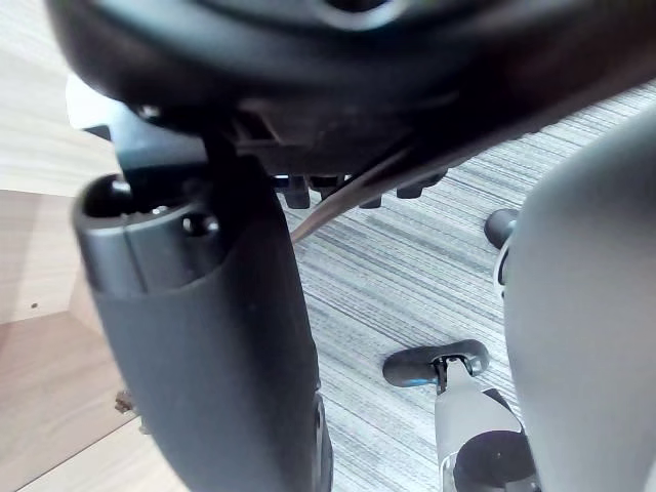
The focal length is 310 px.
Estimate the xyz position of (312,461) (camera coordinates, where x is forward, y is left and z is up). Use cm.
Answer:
(8.5, 0.6, -5.9)

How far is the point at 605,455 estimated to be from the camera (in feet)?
0.27

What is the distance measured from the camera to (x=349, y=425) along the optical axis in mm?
634

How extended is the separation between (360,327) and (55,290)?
675 millimetres

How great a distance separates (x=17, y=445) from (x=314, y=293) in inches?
19.70

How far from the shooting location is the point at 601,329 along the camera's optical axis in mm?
84

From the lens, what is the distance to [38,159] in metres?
0.24

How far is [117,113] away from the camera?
1.92 inches

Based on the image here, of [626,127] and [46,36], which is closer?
[626,127]

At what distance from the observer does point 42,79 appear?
22.8cm

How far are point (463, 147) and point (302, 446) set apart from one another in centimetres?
8.0

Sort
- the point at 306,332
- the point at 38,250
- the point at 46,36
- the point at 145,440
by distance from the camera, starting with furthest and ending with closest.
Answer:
the point at 38,250 → the point at 145,440 → the point at 46,36 → the point at 306,332

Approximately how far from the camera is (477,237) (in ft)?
1.79

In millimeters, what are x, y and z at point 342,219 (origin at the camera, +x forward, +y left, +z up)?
(610, -17, 57)

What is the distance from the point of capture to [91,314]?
700 millimetres

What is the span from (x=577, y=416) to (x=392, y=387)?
22.12 inches

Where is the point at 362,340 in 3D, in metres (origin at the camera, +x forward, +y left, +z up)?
(0.615, -0.056, -0.184)

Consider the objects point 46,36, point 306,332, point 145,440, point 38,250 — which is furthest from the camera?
point 38,250

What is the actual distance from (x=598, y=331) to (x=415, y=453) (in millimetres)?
645

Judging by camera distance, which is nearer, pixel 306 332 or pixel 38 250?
pixel 306 332

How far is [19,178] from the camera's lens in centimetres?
23.9

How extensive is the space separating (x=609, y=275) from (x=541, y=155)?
537mm
